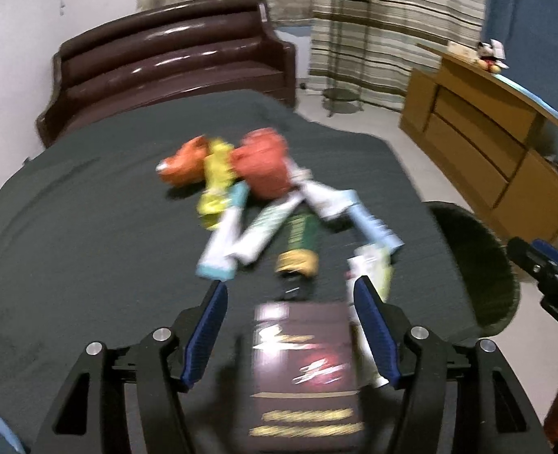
Q: Give the depth of the box at (306, 367) relative to the camera. I need it in metres.
A: 0.102 metres
Q: Give the depth of the thin metal stand at (344, 49) relative to the camera. I need it in metres.
A: 1.558 metres
Q: Give the depth of point (125, 50) relative to the camera. I need it in metres.
A: 1.300 metres
Q: Give the depth of the dark brown leather sofa at (172, 65) relative to the camera. I need it in metres.
A: 1.484 metres
Q: Give the depth of point (499, 172) relative to the camera. I need it in metres.
A: 0.759 metres
